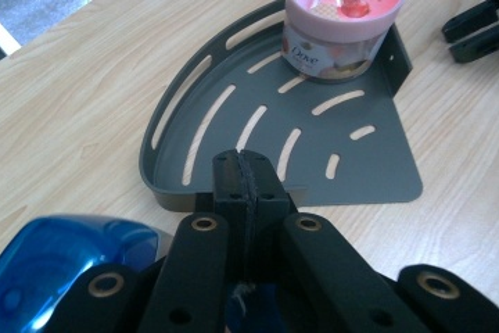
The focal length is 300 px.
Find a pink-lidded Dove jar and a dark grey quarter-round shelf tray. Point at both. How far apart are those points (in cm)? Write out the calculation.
Pink-lidded Dove jar: pixel (340, 32), depth ≈ 24.0 cm
Dark grey quarter-round shelf tray: pixel (361, 167), depth ≈ 25.2 cm
Offset across the image ≈ 11.0 cm
Depth offset = 25.2 - 24.0 = 1.2 cm
Distance = √(offset across the image² + depth offset²) = √(11.0² + 1.2²) = 11.1 cm
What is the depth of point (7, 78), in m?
0.35
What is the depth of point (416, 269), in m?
0.06
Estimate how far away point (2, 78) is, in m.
0.35
